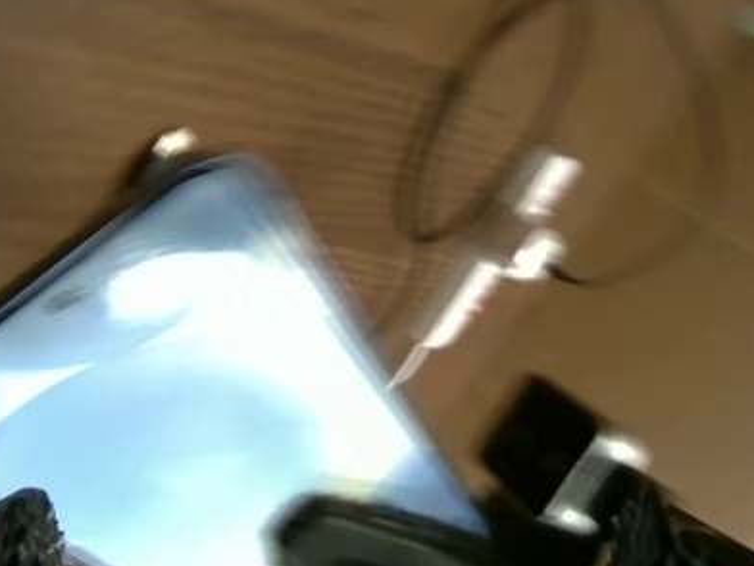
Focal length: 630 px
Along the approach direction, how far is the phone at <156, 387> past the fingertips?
29 millimeters along the approach axis.
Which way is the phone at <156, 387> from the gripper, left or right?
That's left.
